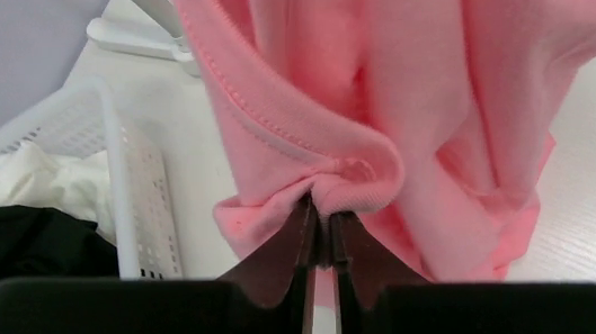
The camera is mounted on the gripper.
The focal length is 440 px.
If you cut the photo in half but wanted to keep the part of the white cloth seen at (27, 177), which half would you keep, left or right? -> Left
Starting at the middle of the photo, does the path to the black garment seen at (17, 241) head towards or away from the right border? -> Away from
